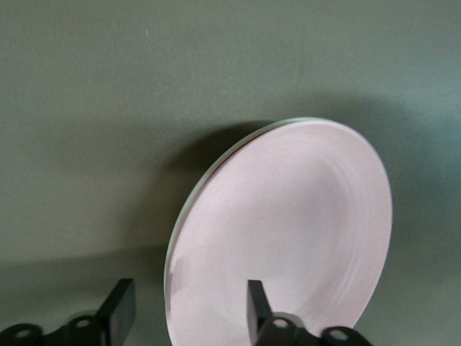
Q: Should the end effector go left or right so it's aligned with the pink plate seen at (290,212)?
a) right b) left
A: a
Q: Operator here: in the gripper camera, should I jog up or down to aim at the pink plate?
a) down b) up
A: b
Q: How far must I push the gripper forward so the fingertips line up with the pink plate?
a) 0.042 m b) 0.061 m c) 0.087 m d) 0.029 m
A: b
